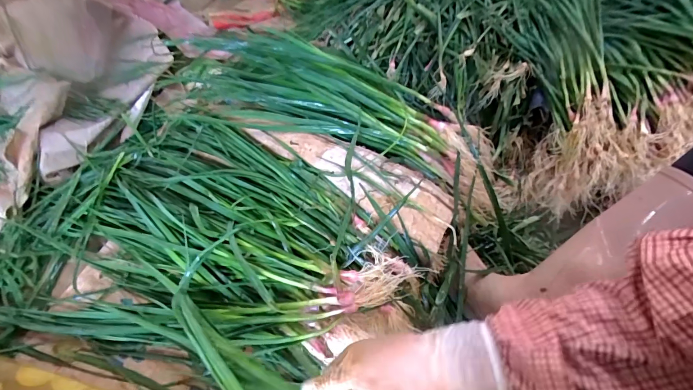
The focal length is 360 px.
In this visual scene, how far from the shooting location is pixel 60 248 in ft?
2.031

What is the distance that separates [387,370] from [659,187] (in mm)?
384

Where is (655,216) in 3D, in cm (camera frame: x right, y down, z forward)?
(35.1, 2.5, 40.4)

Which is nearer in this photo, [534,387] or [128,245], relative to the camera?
[534,387]

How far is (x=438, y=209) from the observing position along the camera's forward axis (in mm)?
554

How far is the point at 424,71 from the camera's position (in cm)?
78.1

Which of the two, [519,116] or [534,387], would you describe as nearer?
[534,387]

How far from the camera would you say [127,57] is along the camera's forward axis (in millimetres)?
878

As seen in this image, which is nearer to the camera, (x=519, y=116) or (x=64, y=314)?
(x=64, y=314)

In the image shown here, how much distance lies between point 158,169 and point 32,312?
308mm

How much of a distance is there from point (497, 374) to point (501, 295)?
0.694ft

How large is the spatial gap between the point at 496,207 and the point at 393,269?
9.37 inches

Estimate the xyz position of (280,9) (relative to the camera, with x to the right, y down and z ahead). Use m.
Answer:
(-0.257, -0.721, 1.385)

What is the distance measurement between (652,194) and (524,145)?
1.023 feet

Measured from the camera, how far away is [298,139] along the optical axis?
61.1cm

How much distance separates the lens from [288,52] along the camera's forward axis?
67.1 centimetres

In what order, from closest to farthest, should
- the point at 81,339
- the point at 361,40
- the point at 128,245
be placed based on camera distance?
the point at 81,339
the point at 128,245
the point at 361,40

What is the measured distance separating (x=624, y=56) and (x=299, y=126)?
2.054 feet

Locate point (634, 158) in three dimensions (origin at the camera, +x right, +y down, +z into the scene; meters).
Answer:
(0.464, -0.059, 0.573)

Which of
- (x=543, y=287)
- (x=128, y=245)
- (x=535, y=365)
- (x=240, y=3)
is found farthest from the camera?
(x=240, y=3)

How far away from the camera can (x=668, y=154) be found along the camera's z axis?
545 mm

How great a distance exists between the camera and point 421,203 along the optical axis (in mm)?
552

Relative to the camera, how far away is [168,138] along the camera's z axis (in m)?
0.723
